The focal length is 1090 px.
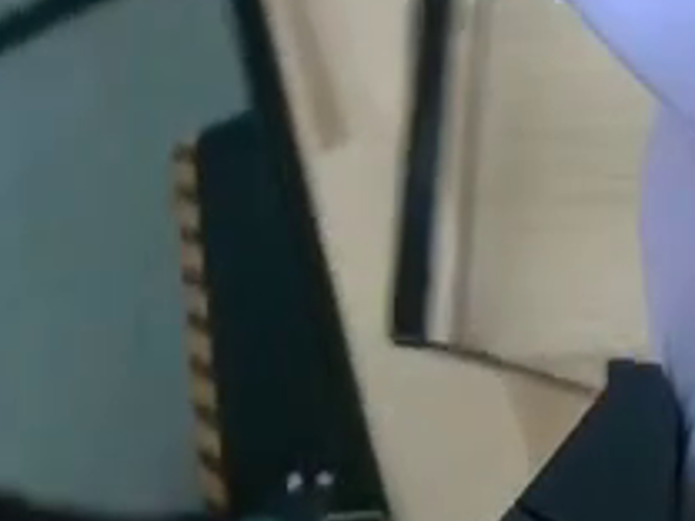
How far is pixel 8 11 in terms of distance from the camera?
1.893m

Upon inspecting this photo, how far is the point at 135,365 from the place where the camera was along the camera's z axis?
1.600 m

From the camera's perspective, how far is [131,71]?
1.724m

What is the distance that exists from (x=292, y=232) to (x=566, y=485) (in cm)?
43.7

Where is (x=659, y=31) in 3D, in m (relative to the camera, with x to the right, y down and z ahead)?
(0.025, -0.019, 0.085)

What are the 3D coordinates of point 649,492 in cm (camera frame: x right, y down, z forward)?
(2.1, 1.6, 7.5)

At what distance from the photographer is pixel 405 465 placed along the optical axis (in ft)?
1.496

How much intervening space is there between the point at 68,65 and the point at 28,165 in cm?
16.4

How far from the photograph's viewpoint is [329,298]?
493 millimetres

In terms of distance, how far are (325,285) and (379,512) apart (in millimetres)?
106

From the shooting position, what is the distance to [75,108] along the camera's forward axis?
176.8 centimetres

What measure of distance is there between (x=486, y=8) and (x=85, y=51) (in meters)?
1.557

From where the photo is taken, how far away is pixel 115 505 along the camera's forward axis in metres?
1.568

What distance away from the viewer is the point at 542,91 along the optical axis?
0.971 ft

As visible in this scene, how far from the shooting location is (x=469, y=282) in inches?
11.61

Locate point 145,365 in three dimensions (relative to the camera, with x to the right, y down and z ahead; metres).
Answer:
(-0.262, 0.142, 1.592)

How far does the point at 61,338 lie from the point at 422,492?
129.9 cm
